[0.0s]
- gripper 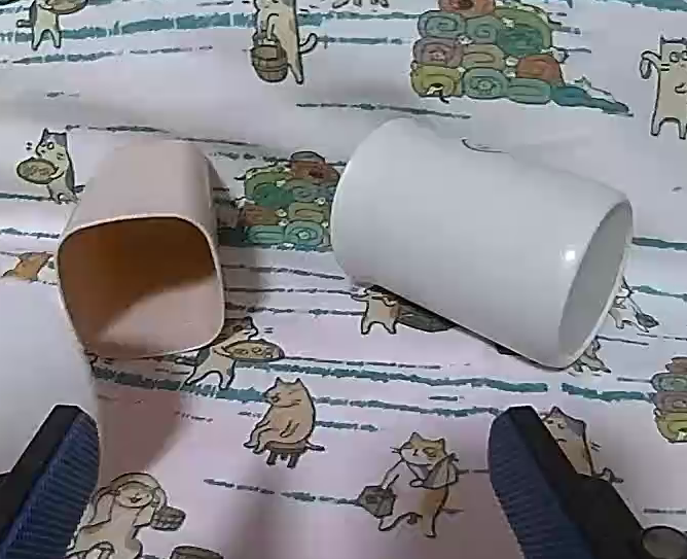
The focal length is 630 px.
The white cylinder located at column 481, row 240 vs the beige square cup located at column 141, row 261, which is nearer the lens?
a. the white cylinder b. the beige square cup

a. the white cylinder

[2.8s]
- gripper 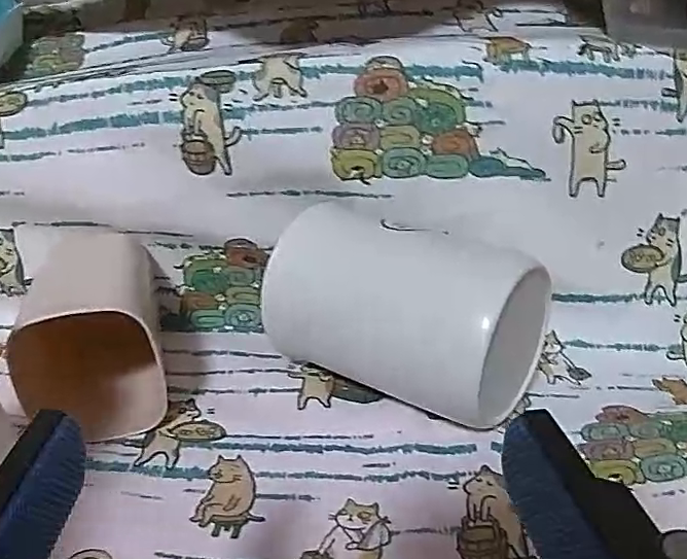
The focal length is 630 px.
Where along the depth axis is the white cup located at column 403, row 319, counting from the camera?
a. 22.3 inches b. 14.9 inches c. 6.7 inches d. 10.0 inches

d. 10.0 inches

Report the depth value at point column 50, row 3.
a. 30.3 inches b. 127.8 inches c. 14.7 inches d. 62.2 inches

c. 14.7 inches

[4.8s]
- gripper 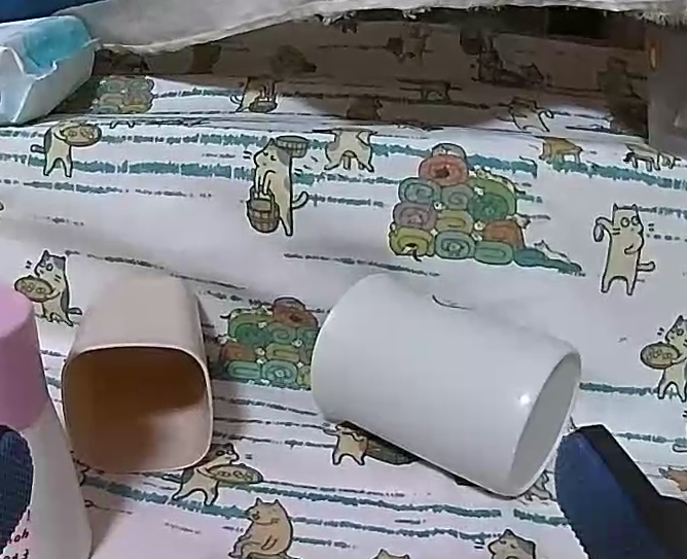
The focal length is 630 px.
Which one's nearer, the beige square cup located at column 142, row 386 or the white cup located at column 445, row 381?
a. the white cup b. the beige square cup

a. the white cup

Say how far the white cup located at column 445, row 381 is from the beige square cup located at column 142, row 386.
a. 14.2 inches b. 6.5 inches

b. 6.5 inches

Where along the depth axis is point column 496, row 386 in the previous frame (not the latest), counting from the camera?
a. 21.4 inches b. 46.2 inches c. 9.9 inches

c. 9.9 inches

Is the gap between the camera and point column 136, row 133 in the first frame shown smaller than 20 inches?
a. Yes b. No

a. Yes

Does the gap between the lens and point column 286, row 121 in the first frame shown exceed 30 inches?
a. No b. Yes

a. No

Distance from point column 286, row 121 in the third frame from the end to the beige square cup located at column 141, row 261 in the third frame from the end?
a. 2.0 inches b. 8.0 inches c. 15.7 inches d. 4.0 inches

d. 4.0 inches

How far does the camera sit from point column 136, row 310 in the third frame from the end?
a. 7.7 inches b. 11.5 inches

b. 11.5 inches

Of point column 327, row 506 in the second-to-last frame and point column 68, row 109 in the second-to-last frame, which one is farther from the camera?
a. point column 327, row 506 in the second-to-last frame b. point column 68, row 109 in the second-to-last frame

b. point column 68, row 109 in the second-to-last frame

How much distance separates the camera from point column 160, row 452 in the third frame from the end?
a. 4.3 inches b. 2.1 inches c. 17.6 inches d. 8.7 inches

d. 8.7 inches

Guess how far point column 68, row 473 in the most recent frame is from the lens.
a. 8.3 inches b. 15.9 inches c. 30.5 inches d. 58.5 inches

a. 8.3 inches

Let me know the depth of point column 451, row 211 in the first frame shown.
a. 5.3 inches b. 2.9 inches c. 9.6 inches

c. 9.6 inches

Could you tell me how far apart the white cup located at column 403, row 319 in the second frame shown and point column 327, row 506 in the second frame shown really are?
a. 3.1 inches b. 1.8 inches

a. 3.1 inches

